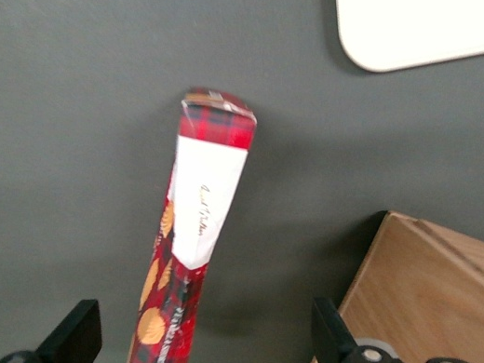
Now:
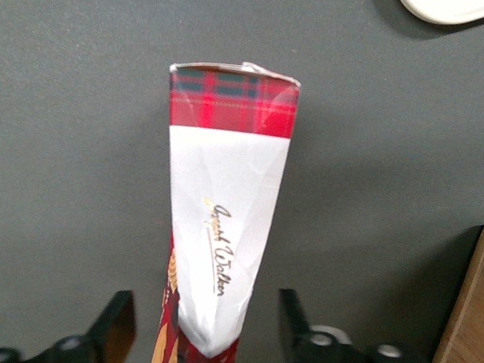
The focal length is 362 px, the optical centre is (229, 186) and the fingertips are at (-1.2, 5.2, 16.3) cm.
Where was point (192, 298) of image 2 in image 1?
[182, 236]
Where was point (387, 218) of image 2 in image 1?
[322, 198]
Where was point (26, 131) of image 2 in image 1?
[63, 111]
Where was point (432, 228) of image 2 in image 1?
[352, 209]
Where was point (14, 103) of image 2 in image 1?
[56, 91]
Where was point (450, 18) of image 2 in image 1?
[376, 67]
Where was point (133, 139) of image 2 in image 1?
[144, 125]
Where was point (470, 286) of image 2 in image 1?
[371, 251]
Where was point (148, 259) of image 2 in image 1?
[146, 212]
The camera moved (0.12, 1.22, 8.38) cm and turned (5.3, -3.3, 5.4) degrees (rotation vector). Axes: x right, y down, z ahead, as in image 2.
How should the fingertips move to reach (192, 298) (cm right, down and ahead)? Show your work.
In image 1: (182, 236)
Lens distortion: small
With the camera's turn undone = (182, 236) rotated by (-5.3, 3.3, -5.4) degrees = (209, 274)
Parallax in y = 274 - 298 = -24 px
Pixels from centre = 274 - 186 = 88 px
Depth = (focal length * move down - pixels from centre * move ahead) / parallax = (362 * 1.22 - 88 * 8.38) / (-24) = (441.64 - 737.44) / (-24) = -295.8 / (-24) = 12.3 cm
Right of the camera = (x - centre x) * depth / focal length = (192 - 229) * 12.3 / 362 = -1.3 cm
Down from the camera = (y - centre y) * depth / focal length = (298 - 186) * 12.3 / 362 = 3.8 cm
From the fingertips = (right, down, depth) - fingertips = (-1.3, 3.8, 12.3) - (-1.2, 5.2, 16.3) = (-0.1, -1.4, -4.0) cm
Would closing now pinch that exact spot? no
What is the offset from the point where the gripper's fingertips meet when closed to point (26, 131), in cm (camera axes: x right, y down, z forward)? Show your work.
In image 1: (63, 111)
Lens distortion: small
With the camera's turn undone = (63, 111) rotated by (-5.3, 3.3, -5.4) degrees = (85, 161)
Parallax in x = 85 - 26 = 59 px
Pixels from centre = 85 - 229 = -144 px
Depth = (focal length * move right - pixels from centre * move ahead) / parallax = (362 * 0.12 - (-144) * 8.38) / 59 = (43.44 - (-1206.72)) / 59 = 1250.16 / 59 = 21.2 cm
Right of the camera = (x - centre x) * depth / focal length = (26 - 229) * 21.2 / 362 = -11.9 cm
Down from the camera = (y - centre y) * depth / focal length = (131 - 186) * 21.2 / 362 = -3.2 cm
From the fingertips = (right, down, depth) - fingertips = (-11.9, -3.2, 21.2) - (-1.2, 5.2, 16.3) = (-10.7, -8.4, 4.9) cm
Would closing now pinch that exact spot? no
